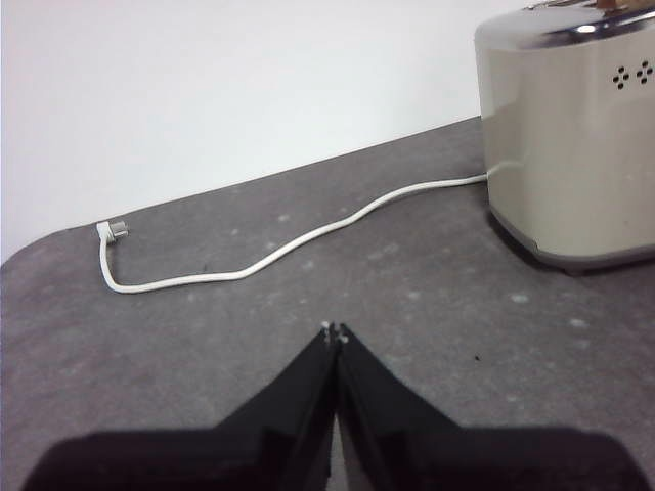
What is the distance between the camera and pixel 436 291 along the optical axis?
39.2 centimetres

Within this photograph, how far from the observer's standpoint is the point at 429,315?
0.367 m

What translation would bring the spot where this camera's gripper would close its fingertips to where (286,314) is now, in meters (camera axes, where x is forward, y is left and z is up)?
(0.286, 0.044, -0.035)

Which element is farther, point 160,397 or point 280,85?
point 280,85

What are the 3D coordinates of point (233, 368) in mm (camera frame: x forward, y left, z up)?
(372, 81, -98)

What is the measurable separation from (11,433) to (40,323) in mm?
183

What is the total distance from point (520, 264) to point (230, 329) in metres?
0.259

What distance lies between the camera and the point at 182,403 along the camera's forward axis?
1.152 feet

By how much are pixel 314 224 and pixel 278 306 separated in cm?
16.3

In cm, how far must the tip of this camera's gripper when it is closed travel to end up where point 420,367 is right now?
20.6

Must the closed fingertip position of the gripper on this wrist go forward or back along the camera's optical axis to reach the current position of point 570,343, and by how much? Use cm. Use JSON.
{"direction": "forward", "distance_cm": 17.4}

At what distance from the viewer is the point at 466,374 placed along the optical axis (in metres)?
0.307

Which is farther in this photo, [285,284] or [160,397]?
[285,284]

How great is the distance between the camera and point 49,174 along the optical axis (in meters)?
0.758

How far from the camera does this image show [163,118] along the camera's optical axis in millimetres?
739

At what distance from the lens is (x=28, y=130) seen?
0.724 m

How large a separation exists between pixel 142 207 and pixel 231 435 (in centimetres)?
81.6

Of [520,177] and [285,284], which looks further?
[285,284]

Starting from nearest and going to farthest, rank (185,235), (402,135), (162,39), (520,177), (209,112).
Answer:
(520,177) → (185,235) → (162,39) → (209,112) → (402,135)

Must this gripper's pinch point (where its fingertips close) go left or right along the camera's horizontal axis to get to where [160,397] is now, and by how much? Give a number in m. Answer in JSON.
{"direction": "left", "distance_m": 0.136}

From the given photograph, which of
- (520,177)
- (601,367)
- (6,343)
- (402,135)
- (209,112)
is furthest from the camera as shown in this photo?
(402,135)

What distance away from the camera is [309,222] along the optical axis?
57.8cm

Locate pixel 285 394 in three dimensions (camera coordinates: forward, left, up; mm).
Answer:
(91, 10, -29)

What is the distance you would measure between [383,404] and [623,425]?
8.93 inches

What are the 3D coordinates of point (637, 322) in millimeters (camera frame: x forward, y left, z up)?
(306, -198, -50)

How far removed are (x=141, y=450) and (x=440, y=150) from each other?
0.677 meters

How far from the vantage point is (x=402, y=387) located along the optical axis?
0.094 m
